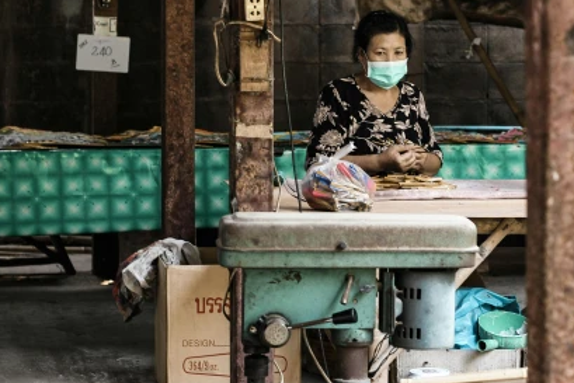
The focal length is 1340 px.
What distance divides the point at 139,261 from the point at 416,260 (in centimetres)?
261

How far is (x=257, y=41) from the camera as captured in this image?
5.44 meters

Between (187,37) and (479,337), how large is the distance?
233 centimetres

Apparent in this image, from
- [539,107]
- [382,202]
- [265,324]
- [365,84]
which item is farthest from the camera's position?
[365,84]

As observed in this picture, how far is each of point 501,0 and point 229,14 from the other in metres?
5.54

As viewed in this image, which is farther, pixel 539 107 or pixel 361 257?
pixel 361 257

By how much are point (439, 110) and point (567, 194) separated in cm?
971

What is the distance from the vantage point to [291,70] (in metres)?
12.3

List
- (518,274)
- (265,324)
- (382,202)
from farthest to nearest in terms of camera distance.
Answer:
1. (518,274)
2. (382,202)
3. (265,324)

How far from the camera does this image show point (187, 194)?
291 inches

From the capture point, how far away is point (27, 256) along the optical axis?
36.7ft

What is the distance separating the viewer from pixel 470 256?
14.1 feet

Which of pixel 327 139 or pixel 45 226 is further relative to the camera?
pixel 45 226

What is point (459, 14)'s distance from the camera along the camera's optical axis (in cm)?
1052

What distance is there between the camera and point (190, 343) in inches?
257

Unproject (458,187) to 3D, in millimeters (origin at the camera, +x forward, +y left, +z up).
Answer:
(6487, -832, 20)

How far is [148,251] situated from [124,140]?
10.5ft

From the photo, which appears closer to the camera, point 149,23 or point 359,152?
point 359,152

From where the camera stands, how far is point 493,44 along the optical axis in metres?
12.3

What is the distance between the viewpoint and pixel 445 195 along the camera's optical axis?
6138 mm

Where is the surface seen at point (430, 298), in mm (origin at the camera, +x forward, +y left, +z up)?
(4320, -462, -344)

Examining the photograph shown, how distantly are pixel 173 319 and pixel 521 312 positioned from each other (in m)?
1.67

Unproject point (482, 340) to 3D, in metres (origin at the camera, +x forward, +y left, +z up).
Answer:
(6.08, -0.89, -0.68)
